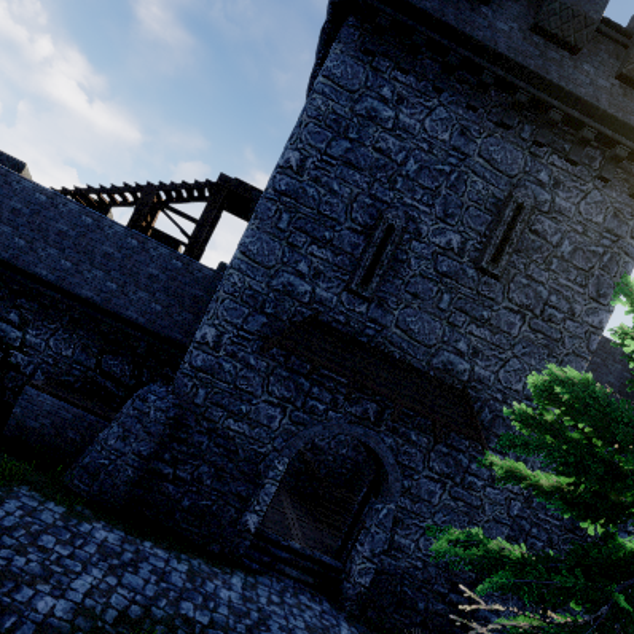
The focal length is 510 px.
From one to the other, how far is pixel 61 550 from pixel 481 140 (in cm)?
1370

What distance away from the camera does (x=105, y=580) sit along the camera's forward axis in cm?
801

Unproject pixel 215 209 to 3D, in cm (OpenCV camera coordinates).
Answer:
(-342, -348, 1732)

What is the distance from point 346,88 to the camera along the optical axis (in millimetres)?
13949

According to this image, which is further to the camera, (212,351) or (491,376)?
(491,376)

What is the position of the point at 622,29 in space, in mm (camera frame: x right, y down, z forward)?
(7658, -7146, 14661)

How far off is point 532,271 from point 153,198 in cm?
1184

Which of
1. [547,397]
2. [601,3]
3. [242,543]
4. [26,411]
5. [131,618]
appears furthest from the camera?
[601,3]

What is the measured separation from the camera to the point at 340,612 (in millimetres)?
11956

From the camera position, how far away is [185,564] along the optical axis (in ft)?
32.8

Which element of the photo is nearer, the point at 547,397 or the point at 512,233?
the point at 547,397

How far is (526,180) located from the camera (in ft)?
47.4

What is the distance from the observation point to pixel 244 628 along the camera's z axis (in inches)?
343

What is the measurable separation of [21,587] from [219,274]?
10783mm

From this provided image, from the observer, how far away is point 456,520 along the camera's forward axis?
1336cm

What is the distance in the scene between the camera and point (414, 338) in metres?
13.6

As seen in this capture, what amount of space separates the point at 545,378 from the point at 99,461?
32.5ft

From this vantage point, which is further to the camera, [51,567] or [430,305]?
[430,305]

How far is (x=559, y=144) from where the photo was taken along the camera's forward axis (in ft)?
48.2

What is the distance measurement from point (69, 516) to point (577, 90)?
15.8m

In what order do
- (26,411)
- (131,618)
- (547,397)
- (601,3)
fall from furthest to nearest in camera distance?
(601,3)
(26,411)
(131,618)
(547,397)

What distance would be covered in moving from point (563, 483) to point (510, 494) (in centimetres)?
813

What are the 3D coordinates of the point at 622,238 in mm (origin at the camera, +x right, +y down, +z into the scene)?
(8097, -1988, 14713)
